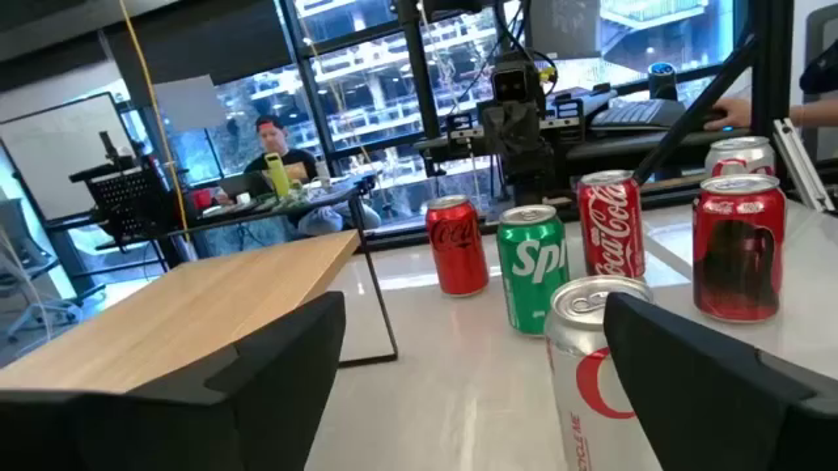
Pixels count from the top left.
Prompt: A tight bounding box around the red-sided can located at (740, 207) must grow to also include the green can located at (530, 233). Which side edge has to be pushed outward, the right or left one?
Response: Left

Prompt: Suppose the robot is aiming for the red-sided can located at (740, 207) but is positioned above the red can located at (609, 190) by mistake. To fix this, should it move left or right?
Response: Right

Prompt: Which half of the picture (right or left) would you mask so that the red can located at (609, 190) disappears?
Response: Right

